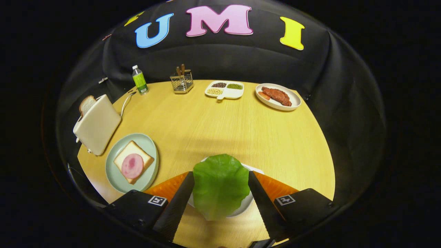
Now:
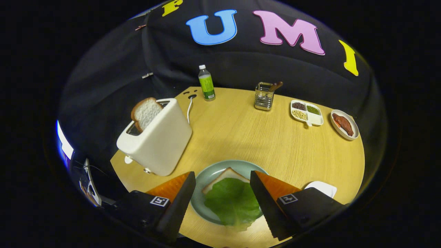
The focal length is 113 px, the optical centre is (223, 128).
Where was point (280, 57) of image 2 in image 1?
[205, 45]
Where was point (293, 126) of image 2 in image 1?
[203, 103]
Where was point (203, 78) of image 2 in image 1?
[135, 76]
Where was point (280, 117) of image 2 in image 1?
[194, 97]
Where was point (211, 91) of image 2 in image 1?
[143, 86]
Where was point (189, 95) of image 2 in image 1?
[131, 93]
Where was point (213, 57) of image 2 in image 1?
[150, 57]
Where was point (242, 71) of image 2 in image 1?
[172, 64]
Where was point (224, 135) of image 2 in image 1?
[140, 119]
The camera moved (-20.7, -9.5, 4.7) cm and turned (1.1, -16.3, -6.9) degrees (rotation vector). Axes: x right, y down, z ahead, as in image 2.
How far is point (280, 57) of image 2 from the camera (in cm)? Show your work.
Same point in image 1: (205, 45)
Lens distortion: too large to triangulate
Depth by eye ≈ 40.9 cm
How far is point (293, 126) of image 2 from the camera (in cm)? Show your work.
Same point in image 1: (203, 103)
Lens distortion: too large to triangulate
Depth by eye ≈ 37.1 cm
